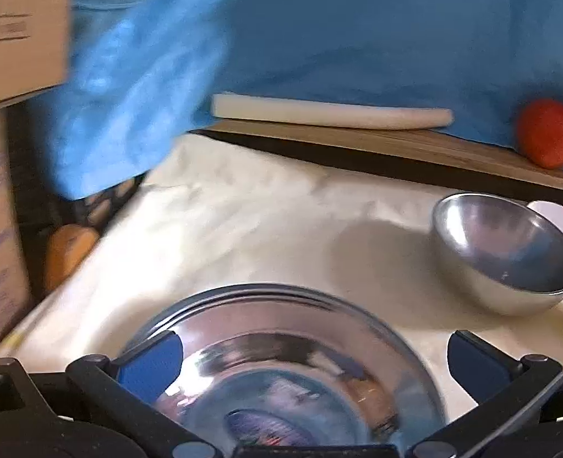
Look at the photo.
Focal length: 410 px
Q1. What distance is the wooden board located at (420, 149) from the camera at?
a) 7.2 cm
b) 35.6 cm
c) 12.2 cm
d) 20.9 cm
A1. b

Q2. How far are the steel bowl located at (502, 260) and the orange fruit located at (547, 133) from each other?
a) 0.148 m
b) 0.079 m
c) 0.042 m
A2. a

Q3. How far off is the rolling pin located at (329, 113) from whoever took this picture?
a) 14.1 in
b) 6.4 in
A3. a

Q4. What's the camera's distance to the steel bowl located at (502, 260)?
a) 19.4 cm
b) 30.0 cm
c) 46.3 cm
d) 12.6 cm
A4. b

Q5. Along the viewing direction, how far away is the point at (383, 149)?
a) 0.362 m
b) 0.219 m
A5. a

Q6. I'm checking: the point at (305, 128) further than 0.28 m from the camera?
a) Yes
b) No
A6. a

